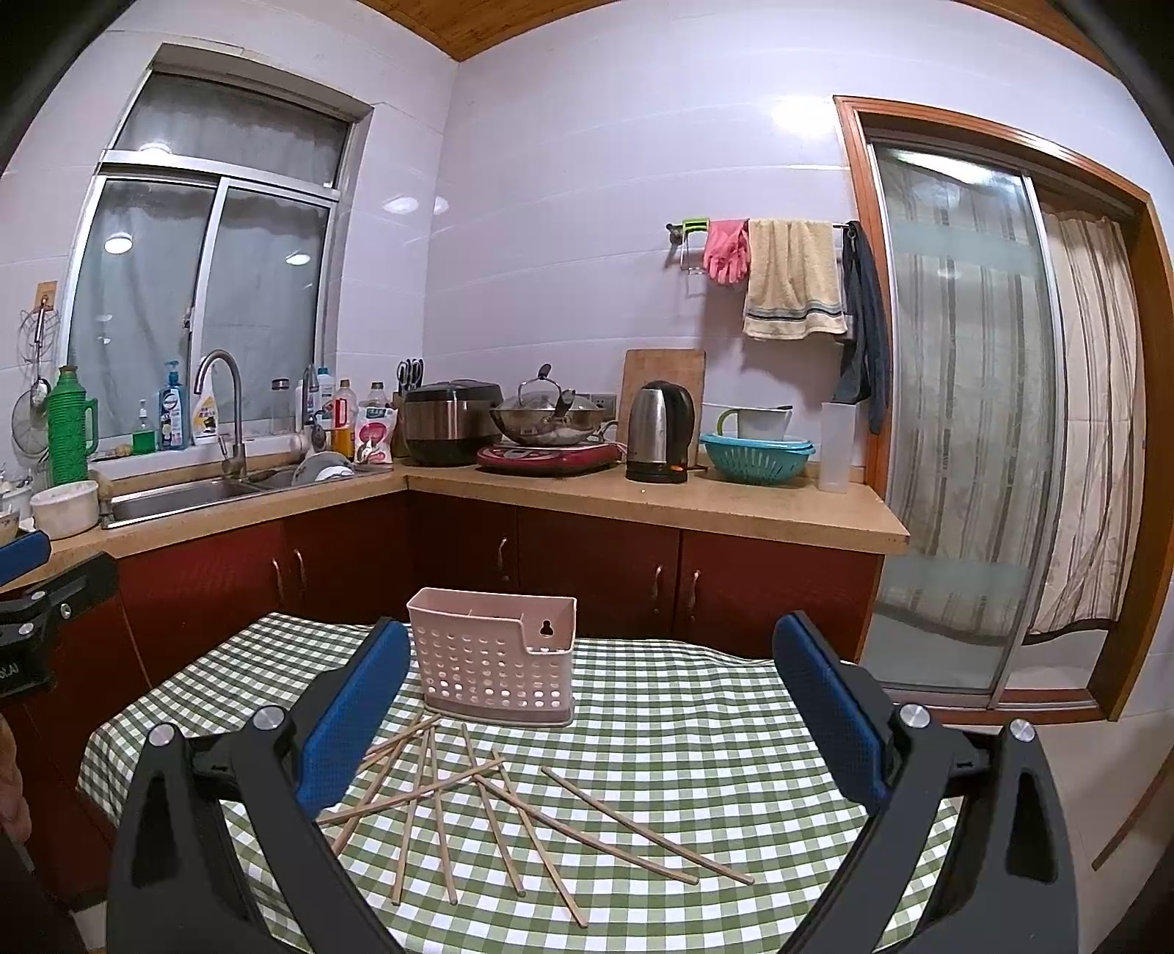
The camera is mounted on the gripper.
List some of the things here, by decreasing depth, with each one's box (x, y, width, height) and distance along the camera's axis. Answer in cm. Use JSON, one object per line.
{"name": "clear plastic container", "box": [270, 378, 25, 56], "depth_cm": 132.0}
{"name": "wooden cutting board", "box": [618, 349, 88, 115], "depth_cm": 127.7}
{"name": "red induction cooker", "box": [476, 443, 146, 33], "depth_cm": 107.5}
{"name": "beige towel", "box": [743, 219, 104, 121], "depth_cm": 104.0}
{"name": "teal plastic basket", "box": [700, 433, 114, 53], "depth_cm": 101.4}
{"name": "silver electric kettle", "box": [626, 380, 69, 104], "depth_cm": 100.0}
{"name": "clear plastic container", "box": [818, 402, 39, 91], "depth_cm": 92.3}
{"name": "pink plastic basket", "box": [407, 588, 170, 138], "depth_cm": 45.8}

